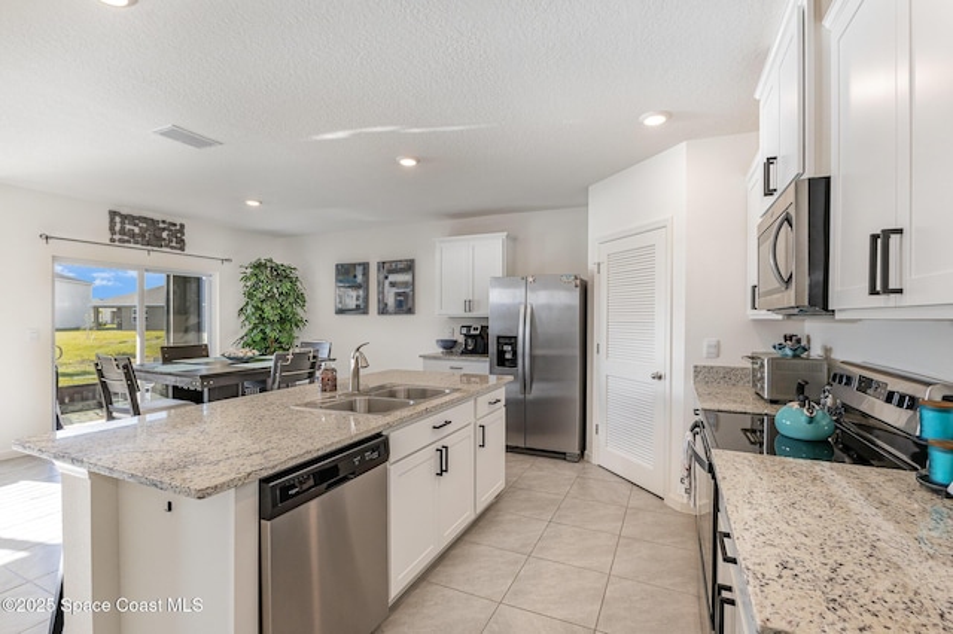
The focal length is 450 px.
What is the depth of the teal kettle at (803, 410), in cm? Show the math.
Endpoints: (774, 420), (834, 420)
True span ≈ 21.7 cm
Apparent span = 834 − 774 = 60 px
Distance = focal length × true span ÷ apparent span = 450 × 21.7 ÷ 60 = 162.8 cm
